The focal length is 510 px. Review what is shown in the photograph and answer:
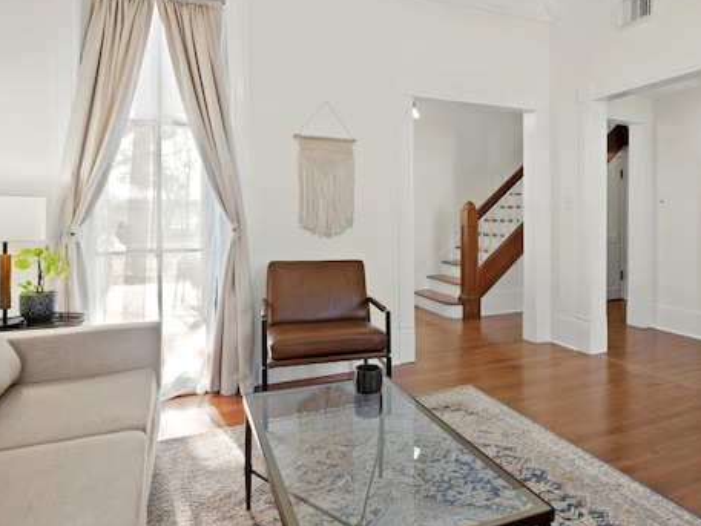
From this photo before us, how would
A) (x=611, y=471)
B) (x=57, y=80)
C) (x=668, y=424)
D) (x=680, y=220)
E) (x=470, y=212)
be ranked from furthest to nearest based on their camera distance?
(x=470, y=212), (x=680, y=220), (x=57, y=80), (x=668, y=424), (x=611, y=471)

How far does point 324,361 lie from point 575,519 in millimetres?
1656

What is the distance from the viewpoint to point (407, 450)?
5.98 feet

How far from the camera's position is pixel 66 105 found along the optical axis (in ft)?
10.9

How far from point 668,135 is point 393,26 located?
3196 mm

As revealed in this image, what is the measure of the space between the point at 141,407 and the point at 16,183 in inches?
78.3

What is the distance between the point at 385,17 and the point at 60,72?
235 cm

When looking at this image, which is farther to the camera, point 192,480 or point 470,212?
point 470,212

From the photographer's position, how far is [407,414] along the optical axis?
6.80ft

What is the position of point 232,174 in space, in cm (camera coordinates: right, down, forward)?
(-81, -62, 360)

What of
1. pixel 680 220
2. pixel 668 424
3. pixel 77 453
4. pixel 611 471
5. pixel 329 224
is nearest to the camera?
pixel 77 453

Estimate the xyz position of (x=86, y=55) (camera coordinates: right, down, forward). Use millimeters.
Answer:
(-1632, -1298, 3300)

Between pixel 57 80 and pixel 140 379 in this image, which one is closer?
pixel 140 379

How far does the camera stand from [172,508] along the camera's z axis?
2.22m

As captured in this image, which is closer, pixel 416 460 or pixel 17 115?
pixel 416 460

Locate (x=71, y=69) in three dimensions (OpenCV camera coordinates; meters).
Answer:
(-1.74, -1.22, 3.33)

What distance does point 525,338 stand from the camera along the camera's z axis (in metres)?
4.87

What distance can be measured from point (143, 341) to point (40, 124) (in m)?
1.68

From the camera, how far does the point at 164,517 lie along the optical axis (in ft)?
7.05

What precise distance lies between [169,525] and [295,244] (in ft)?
7.10

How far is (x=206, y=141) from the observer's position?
3537mm

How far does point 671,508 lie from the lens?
198 centimetres

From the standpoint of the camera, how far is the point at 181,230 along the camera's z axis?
367cm
